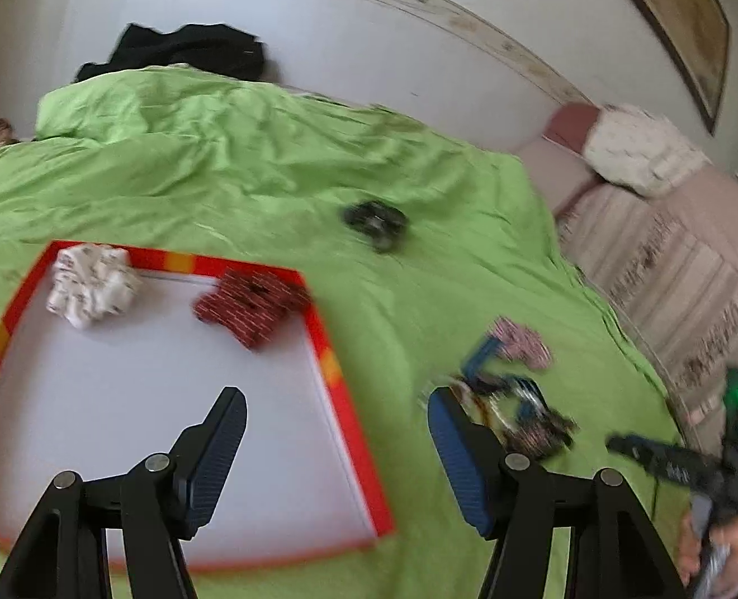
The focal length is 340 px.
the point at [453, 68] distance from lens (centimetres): 79
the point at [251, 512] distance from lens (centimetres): 16
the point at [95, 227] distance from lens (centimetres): 30
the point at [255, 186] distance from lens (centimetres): 51
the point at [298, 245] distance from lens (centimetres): 44
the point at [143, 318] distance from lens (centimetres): 24
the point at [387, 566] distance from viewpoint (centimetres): 16
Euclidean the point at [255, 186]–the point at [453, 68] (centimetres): 69
